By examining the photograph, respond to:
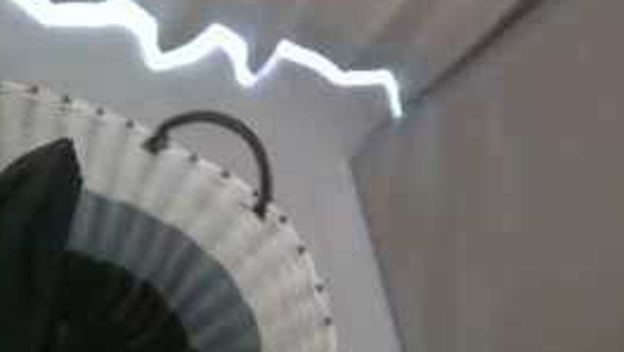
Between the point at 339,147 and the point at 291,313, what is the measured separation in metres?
0.76

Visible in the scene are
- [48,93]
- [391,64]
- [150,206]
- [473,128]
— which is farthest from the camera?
[391,64]

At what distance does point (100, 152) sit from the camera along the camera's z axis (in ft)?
2.88

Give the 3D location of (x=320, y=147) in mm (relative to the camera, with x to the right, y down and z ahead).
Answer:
(17, -59, 1558)

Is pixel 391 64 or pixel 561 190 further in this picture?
pixel 391 64

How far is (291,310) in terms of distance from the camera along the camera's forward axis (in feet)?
2.83

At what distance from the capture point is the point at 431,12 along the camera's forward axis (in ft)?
5.04

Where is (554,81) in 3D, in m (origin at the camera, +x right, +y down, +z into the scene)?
(0.401, -0.157, 1.267)

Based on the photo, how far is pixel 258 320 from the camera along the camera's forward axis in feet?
3.01

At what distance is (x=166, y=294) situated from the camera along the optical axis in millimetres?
1048

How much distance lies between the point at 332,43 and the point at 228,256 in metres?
0.78

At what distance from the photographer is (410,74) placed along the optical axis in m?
1.64

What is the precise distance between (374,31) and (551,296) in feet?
2.21

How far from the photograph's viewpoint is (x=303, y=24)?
1.55m

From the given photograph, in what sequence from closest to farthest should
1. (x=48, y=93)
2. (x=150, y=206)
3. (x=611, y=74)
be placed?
(x=48, y=93)
(x=150, y=206)
(x=611, y=74)

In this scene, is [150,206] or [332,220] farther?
[332,220]

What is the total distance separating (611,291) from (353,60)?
768 millimetres

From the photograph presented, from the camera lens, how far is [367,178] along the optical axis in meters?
1.60

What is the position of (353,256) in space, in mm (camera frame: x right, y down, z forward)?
(80, 152, 1469)

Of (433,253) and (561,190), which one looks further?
(433,253)

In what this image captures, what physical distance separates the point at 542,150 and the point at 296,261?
589 mm

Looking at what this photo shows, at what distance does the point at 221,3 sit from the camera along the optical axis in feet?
4.78

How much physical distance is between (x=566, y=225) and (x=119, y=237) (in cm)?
68.1
